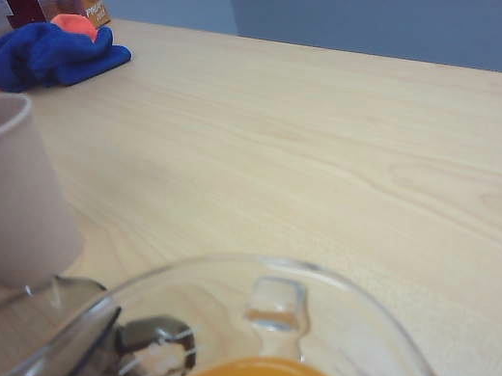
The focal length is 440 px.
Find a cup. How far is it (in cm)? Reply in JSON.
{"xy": [33, 240], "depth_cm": 25.1}
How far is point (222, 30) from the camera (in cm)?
225.4
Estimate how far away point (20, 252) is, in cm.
24.8
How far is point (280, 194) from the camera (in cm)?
30.5
